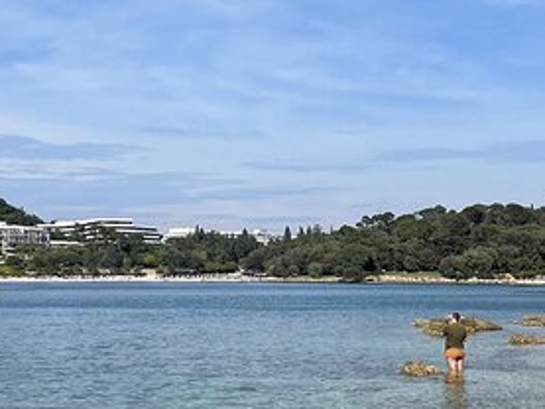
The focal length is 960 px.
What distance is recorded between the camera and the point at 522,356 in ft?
148

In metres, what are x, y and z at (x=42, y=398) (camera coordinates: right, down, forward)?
(-7.61, 6.42, 31.48)

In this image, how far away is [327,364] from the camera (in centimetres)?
4252

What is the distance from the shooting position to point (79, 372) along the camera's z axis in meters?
40.1

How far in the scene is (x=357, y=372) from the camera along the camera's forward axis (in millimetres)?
38972

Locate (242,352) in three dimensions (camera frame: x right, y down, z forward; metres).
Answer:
(-1.53, 7.72, 49.53)

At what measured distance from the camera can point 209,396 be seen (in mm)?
31510

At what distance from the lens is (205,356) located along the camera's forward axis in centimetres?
4734

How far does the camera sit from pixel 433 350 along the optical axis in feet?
165

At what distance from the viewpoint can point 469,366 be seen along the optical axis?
40.4 metres

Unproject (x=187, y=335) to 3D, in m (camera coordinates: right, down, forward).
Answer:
(-5.66, 8.78, 63.94)

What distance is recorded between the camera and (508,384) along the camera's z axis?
3405cm
